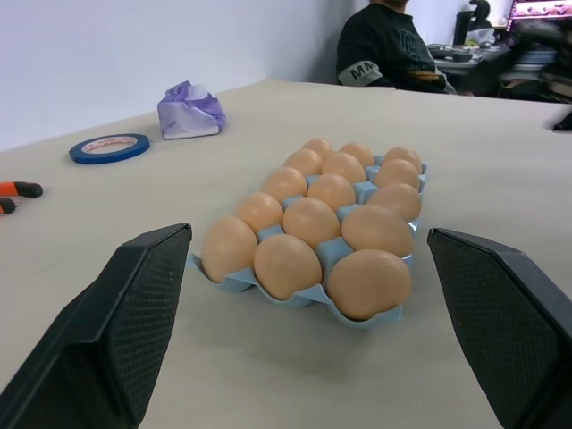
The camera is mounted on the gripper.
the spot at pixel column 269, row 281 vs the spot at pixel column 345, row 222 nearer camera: the spot at pixel column 269, row 281
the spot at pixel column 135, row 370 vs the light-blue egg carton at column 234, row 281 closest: the spot at pixel column 135, row 370
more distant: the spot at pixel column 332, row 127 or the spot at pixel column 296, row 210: the spot at pixel column 332, row 127
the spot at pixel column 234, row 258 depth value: 19.5 cm
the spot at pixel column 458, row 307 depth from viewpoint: 8.7 cm
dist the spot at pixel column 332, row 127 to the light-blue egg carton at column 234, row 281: 40.3 cm
